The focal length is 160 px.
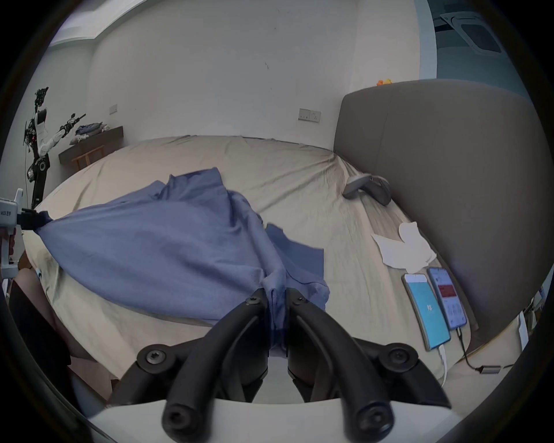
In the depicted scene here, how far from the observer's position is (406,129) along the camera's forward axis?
0.40 meters

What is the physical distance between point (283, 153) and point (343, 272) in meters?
0.77

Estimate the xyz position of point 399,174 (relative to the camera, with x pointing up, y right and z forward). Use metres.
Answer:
(0.169, 0.438, 0.462)

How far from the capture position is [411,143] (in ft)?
1.25

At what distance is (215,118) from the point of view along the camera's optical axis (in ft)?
3.80

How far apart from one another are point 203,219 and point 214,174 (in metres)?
0.23

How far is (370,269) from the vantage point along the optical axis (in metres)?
0.26

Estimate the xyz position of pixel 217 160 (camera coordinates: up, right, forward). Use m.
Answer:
(0.272, -0.261, 0.661)

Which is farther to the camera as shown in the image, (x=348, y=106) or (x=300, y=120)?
(x=300, y=120)

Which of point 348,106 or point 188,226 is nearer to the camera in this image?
point 188,226

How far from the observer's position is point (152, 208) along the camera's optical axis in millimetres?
295

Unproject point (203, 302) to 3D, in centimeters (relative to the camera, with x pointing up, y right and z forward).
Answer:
(-9.9, -9.1, 17.3)

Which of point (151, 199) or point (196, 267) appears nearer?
point (196, 267)

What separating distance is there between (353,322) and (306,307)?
0.16 metres

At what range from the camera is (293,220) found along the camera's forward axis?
0.36 metres

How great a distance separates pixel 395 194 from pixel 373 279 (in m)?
0.41

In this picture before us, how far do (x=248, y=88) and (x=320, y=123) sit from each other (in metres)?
0.66

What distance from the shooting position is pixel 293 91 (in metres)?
1.02

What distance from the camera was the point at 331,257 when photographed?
27.6 centimetres

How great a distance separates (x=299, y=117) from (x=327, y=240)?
122.1cm

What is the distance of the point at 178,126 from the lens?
1.17 m

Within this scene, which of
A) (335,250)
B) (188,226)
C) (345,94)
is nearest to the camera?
(188,226)

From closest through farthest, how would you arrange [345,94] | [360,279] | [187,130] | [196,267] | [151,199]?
[196,267], [360,279], [151,199], [345,94], [187,130]
